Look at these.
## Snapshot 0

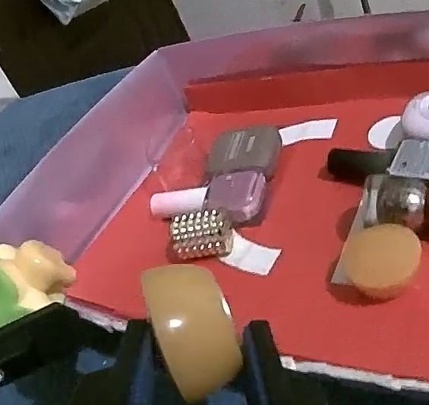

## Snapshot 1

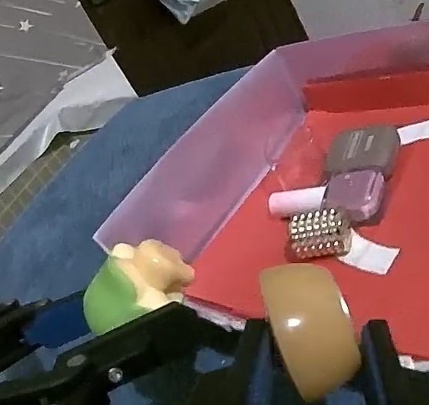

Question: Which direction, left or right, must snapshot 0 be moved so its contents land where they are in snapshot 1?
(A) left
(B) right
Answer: B

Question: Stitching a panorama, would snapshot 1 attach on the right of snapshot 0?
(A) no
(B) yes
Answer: A

